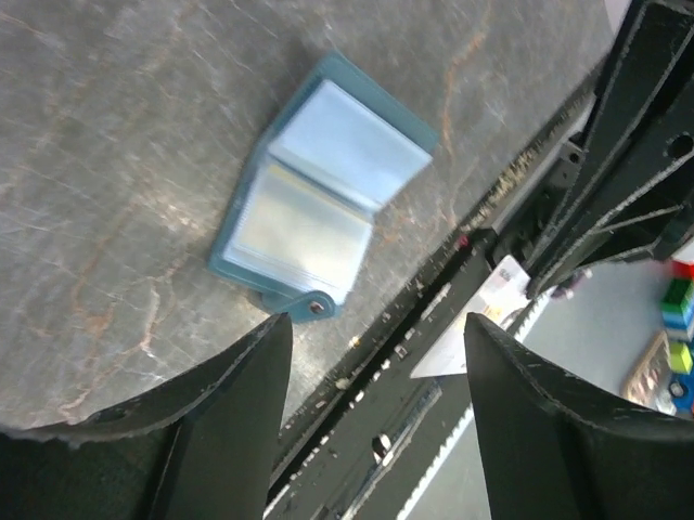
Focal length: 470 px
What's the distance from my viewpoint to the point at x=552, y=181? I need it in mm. About 487 millimetres
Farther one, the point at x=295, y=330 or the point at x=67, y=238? The point at x=295, y=330
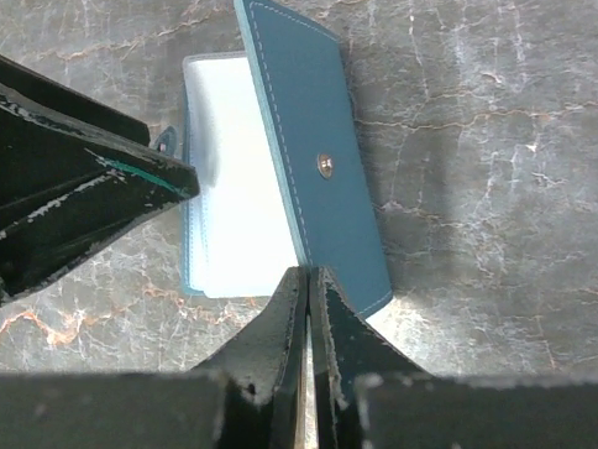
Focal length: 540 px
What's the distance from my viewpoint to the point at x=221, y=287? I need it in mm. About 215 millimetres
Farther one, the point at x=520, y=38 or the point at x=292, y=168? The point at x=520, y=38
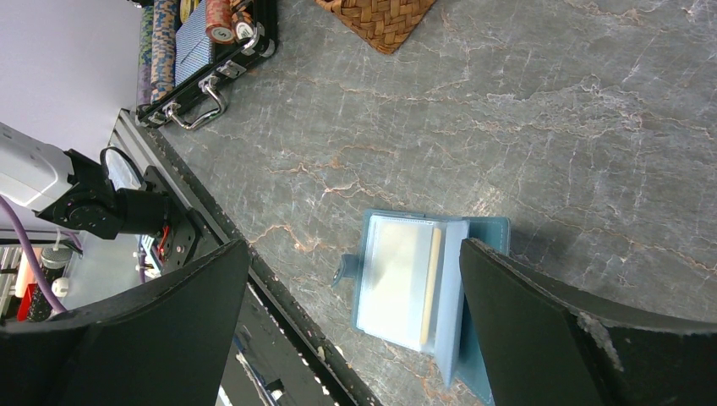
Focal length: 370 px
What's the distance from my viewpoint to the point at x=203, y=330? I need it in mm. About 106 millimetres
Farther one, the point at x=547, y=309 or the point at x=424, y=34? The point at x=424, y=34
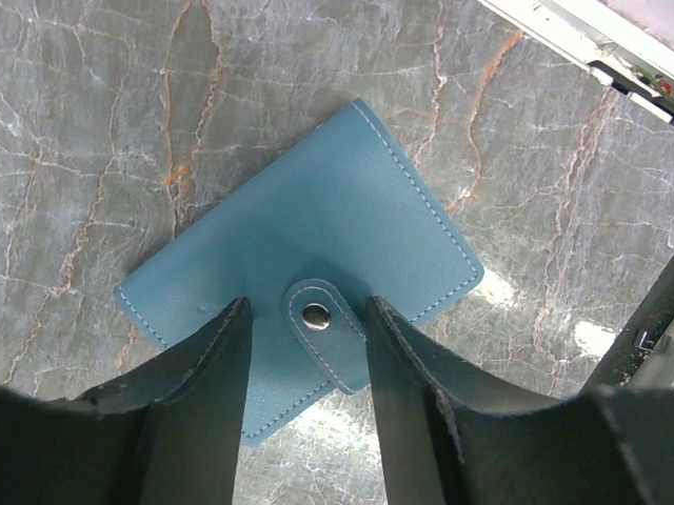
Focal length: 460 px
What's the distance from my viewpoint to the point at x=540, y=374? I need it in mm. About 182 millimetres
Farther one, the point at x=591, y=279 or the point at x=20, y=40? The point at x=591, y=279
